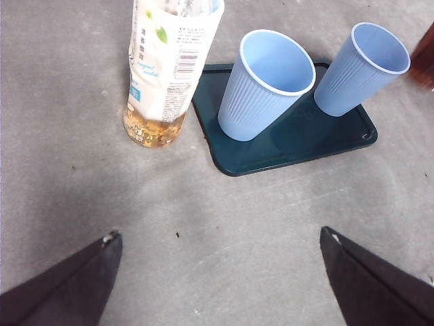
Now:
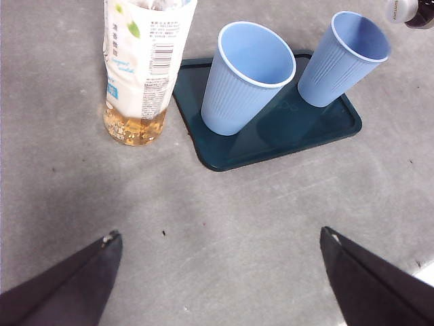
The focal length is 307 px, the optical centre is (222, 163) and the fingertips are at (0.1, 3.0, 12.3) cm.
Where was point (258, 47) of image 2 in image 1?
[279, 55]
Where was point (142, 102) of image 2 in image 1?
[163, 106]
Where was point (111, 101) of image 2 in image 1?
[133, 103]
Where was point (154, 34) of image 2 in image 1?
[181, 40]
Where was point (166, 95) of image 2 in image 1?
[187, 99]
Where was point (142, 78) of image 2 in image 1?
[166, 82]
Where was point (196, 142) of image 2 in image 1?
[212, 146]
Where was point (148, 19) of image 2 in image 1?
[176, 25]
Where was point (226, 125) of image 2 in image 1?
[242, 130]
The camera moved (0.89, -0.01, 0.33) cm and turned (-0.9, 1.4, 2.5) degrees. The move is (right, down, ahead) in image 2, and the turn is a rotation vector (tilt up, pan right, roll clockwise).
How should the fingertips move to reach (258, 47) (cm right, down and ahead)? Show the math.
In image 1: (279, 55)
Lens distortion: small
Without the rotation = (279, 55) rotated by (0.9, -1.4, -2.5) degrees = (267, 48)
Shift in x = 267 - 258 = 9 px, too small to triangulate
Depth ≈ 33.8 cm
Right of the camera = (x - centre x) · depth / focal length = (258 - 222) · 33.8 / 307 = 4.0 cm
Down from the camera = (y - centre y) · depth / focal length = (47 - 163) · 33.8 / 307 = -12.8 cm
From the fingertips = (right, down, depth) - fingertips = (4.0, -12.8, 33.8) - (0.1, 3.0, 12.3) = (3.9, -15.8, 21.5) cm
Would the fingertips close on that exact spot? no
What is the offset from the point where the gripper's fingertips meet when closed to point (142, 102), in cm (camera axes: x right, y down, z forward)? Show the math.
In image 1: (163, 106)
Lens distortion: small
Without the rotation = (163, 106) rotated by (0.9, -1.4, -2.5) degrees = (152, 104)
Shift in x = 152 - 142 = 10 px
Pixels from centre = 152 - 222 = -70 px
Depth = (focal length · move right - pixels from centre · move ahead) / shift = (307 · 0.89 - (-70) · 0.33) / 10 = (273.23 - (-23.1)) / 10 = 296.33 / 10 = 29.6 cm
Right of the camera = (x - centre x) · depth / focal length = (142 - 222) · 29.6 / 307 = -7.7 cm
Down from the camera = (y - centre y) · depth / focal length = (102 - 163) · 29.6 / 307 = -5.9 cm
From the fingertips = (right, down, depth) - fingertips = (-7.7, -5.9, 29.6) - (0.1, 3.0, 12.3) = (-7.8, -8.9, 17.3) cm
Would the fingertips close on that exact spot? no
